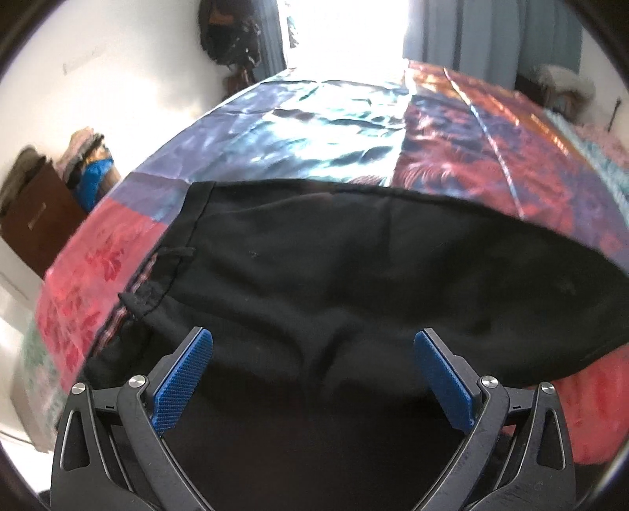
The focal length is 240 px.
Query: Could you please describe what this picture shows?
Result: A gripper with two blue-padded fingers is held over a black garment lying on a shiny, multicoloured patchwork cover, with curtains and a bright window behind.
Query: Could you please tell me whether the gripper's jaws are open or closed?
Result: Open
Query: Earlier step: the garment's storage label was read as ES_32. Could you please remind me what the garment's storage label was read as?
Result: ES_32
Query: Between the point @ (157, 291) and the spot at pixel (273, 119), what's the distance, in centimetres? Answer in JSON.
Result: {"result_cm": 35.7}
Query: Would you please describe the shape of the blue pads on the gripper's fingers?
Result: The blue pads are flat and roughly rectangular.
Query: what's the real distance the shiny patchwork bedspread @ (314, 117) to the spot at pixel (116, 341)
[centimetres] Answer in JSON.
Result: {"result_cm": 43.2}
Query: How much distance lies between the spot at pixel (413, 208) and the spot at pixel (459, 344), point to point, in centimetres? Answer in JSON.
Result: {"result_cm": 13.9}
